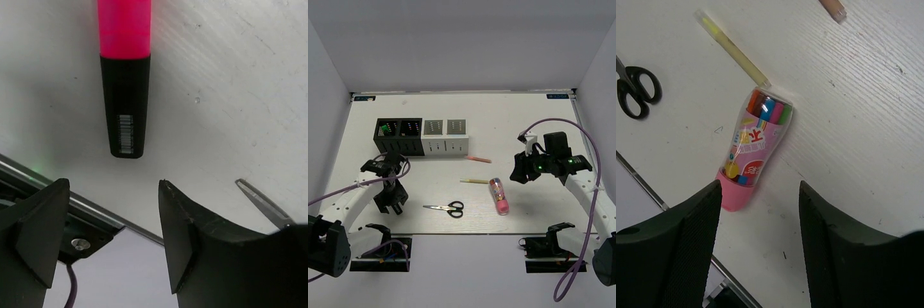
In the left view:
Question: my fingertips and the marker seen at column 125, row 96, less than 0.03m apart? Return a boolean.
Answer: False

